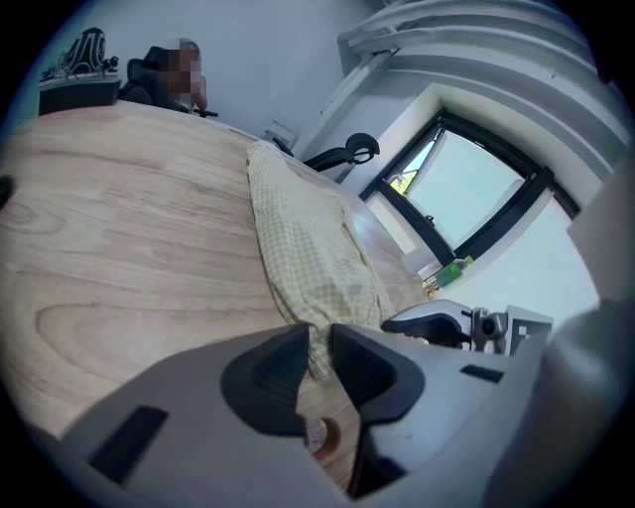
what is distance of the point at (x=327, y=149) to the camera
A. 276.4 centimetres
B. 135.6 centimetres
B.
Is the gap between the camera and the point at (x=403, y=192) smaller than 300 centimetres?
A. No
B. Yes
B.
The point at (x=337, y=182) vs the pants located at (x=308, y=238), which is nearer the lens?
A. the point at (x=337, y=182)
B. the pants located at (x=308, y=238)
B.
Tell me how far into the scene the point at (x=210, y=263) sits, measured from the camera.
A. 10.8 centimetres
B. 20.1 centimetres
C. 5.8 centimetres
A.
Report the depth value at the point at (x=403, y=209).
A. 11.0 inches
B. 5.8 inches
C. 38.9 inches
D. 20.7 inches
C.
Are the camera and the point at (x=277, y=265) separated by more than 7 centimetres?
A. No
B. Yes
B.
